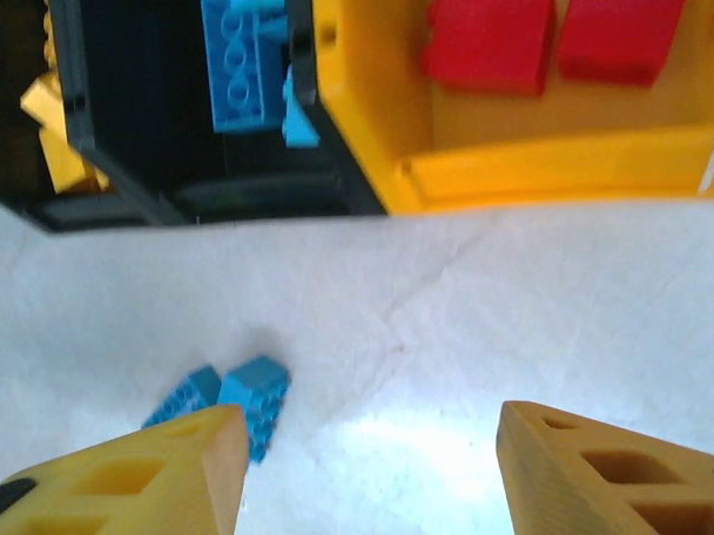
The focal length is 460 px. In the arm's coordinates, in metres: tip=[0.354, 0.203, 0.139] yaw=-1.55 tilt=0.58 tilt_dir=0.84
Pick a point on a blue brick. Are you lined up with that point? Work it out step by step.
Blue brick: at (244, 60)
Spot straight below the gripper: (491, 313)
Offset right in the picture ≈ -0.108 m
Offset up in the picture ≈ 0.118 m
Picture right, in the arm's axes = (cos(yaw), sin(yaw)) = (cos(-1.55), sin(-1.55)) = (0.021, -1.000)
Picture up, in the arm's axes = (-sin(yaw), cos(yaw)) = (1.000, 0.021)
Move = offset right × picture right + offset up × picture up = -0.108 × (0.021, -1.000) + 0.118 × (1.000, 0.021) = (0.116, 0.110) m
Target = tip + move = (0.354, 0.203) + (0.116, 0.110) = (0.470, 0.313) m
Distance to move = √(0.116² + 0.110²) = 0.160 m
Lined up (within 0.02 m)? 0.160 ≥ 0.02, so no
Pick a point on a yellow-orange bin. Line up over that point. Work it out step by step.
Yellow-orange bin: at (639, 160)
Spot straight below the gripper: (491, 313)
Offset right in the picture ≈ 0.052 m
Offset up in the picture ≈ 0.058 m
Picture right, in the arm's axes = (cos(yaw), sin(yaw)) = (cos(-1.55), sin(-1.55)) = (0.021, -1.000)
Picture up, in the arm's axes = (-sin(yaw), cos(yaw)) = (1.000, 0.021)
Move = offset right × picture right + offset up × picture up = 0.052 × (0.021, -1.000) + 0.058 × (1.000, 0.021) = (0.059, -0.051) m
Target = tip + move = (0.354, 0.203) + (0.059, -0.051) = (0.413, 0.152) m
Distance to move = √(0.059² + (-0.051)²) = 0.078 m
Already lined up (within 0.02 m)? 0.078 ≥ 0.02, so no
